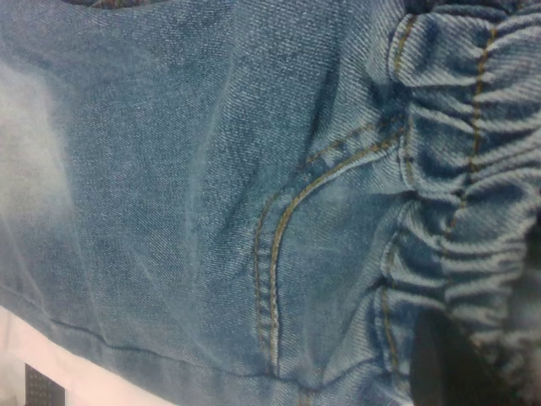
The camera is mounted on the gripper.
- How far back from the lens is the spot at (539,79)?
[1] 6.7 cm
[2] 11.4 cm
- [2] 11.4 cm
